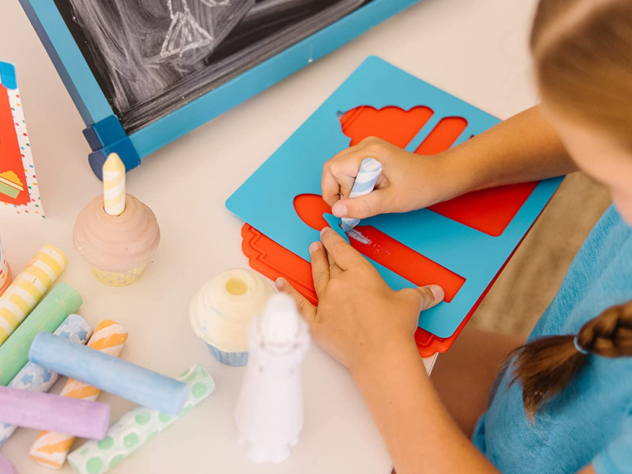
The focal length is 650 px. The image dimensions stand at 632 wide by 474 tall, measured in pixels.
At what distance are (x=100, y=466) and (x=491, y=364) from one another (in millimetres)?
510

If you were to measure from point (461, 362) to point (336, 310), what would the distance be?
0.30 m

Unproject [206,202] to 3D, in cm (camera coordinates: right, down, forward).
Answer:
(-12, -4, 69)

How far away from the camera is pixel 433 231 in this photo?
69cm

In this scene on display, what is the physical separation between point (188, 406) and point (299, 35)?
1.45 ft

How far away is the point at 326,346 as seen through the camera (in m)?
0.60

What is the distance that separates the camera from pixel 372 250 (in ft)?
2.20

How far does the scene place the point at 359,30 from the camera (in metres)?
0.82

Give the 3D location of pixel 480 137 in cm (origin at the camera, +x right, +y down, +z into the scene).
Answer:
(18, -11, 73)

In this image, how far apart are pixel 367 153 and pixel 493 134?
0.16m

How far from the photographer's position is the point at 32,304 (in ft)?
1.89

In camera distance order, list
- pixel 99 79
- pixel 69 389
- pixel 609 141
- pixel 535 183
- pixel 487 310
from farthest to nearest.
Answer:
pixel 487 310, pixel 535 183, pixel 99 79, pixel 69 389, pixel 609 141

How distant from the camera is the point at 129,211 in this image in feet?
1.83

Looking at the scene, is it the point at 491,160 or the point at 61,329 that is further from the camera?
the point at 491,160

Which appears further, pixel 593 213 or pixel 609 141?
pixel 593 213

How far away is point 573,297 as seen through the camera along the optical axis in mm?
724

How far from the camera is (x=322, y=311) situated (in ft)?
2.00

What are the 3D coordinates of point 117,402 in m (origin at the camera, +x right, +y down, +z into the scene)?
(-0.17, 0.14, 0.55)

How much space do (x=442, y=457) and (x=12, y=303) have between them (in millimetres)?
392

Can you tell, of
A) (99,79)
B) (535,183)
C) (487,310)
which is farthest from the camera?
(487,310)

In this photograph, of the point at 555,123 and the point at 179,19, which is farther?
the point at 179,19

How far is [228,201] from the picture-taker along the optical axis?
0.68m

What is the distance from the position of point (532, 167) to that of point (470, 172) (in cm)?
8
